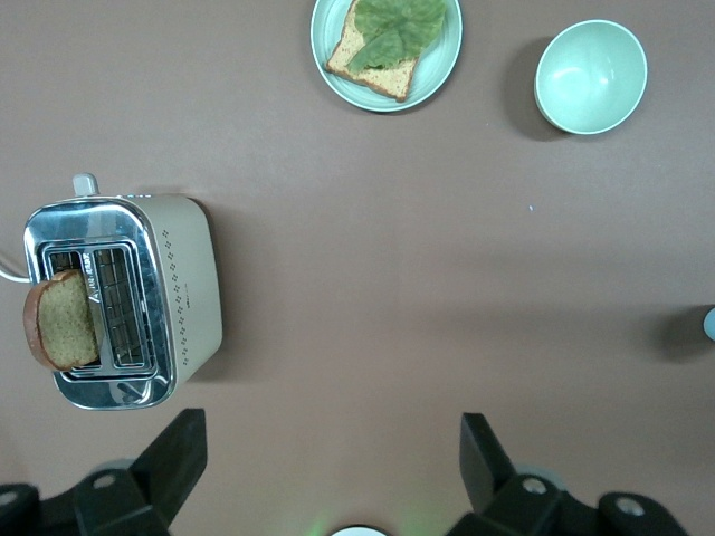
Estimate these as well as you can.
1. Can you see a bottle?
Nope.
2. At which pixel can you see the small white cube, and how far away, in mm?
I can't tell, because I don't see any small white cube.
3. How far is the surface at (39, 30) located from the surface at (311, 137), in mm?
Around 411 millimetres.
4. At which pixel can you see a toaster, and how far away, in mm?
(184, 295), 541 millimetres
